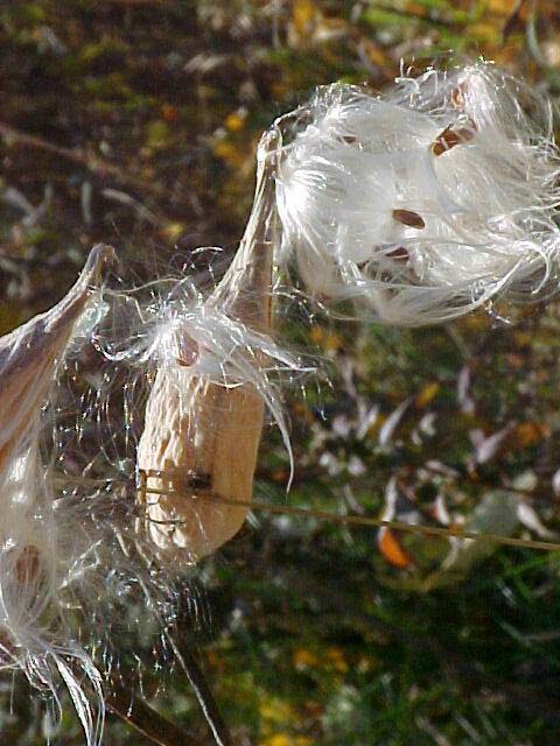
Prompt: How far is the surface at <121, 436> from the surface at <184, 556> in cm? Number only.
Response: 3.1

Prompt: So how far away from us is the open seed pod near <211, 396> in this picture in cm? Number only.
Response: 39.3

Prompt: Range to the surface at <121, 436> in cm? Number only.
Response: 41.0

